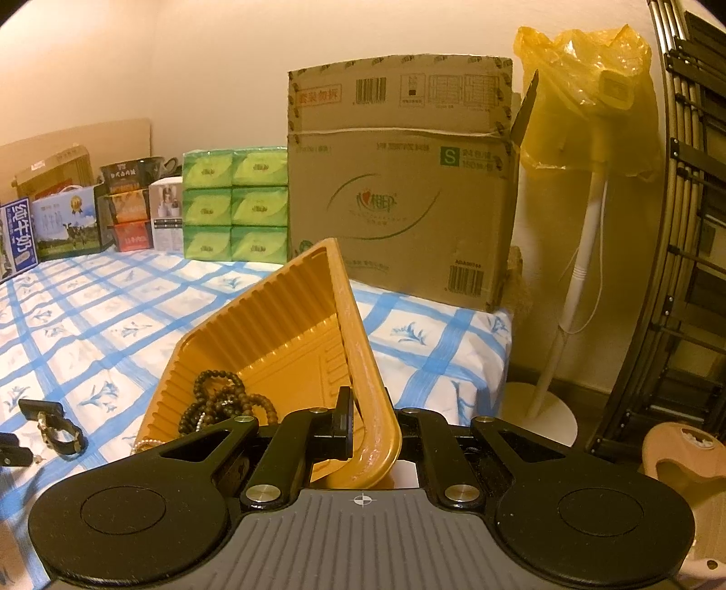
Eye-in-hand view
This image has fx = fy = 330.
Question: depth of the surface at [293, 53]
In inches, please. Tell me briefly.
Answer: 39.3 in from the camera.

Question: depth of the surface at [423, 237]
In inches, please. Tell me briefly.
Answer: 20.2 in from the camera.

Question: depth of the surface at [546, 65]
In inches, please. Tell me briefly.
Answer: 18.8 in from the camera.

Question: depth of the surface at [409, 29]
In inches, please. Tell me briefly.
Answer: 31.3 in from the camera.

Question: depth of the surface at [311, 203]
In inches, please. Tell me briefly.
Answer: 23.3 in from the camera.

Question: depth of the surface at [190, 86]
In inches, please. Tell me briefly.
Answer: 49.8 in from the camera.

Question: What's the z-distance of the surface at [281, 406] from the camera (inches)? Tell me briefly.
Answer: About 10.3 in.

